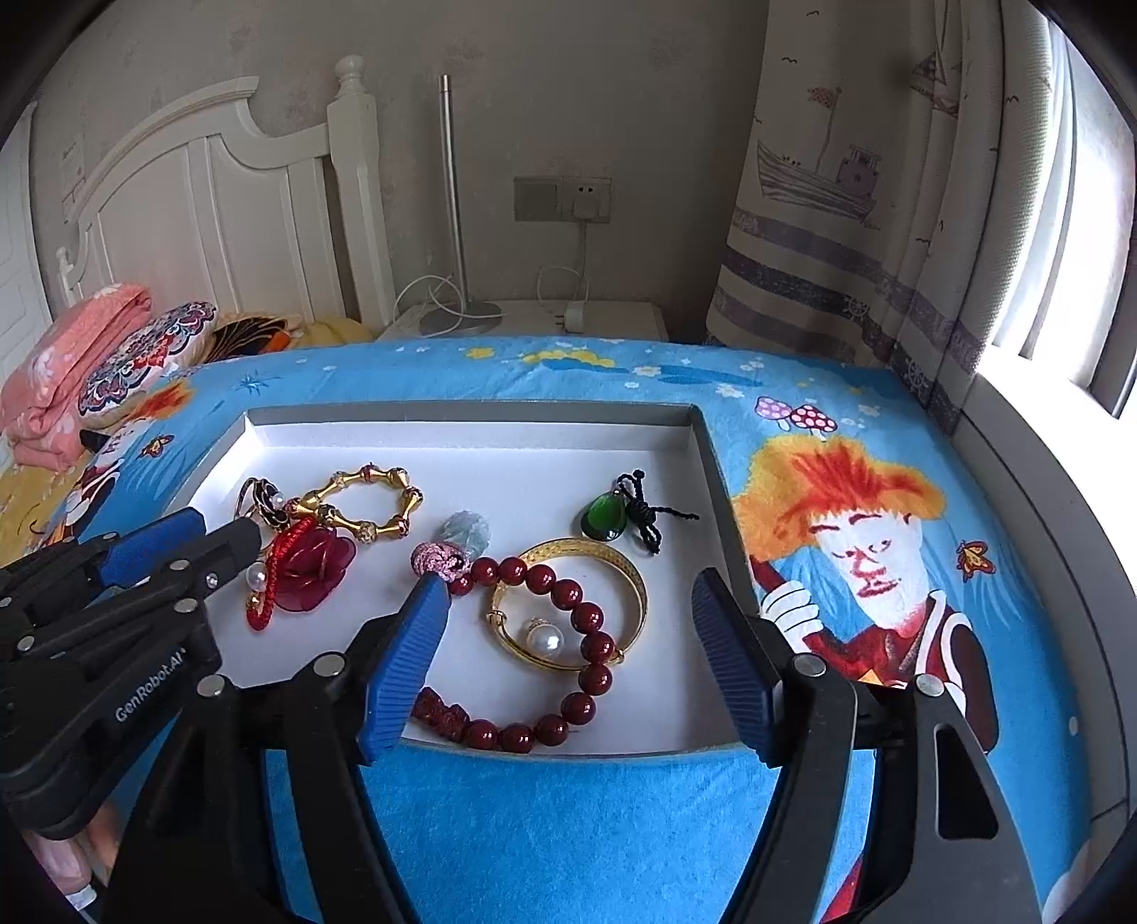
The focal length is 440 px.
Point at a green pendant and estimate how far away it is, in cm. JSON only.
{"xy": [605, 517], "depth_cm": 20.0}
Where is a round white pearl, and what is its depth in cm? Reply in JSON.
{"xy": [254, 585], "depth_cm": 15.9}
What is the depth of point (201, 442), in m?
0.260
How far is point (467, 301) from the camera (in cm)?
75.5
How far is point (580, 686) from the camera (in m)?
0.139
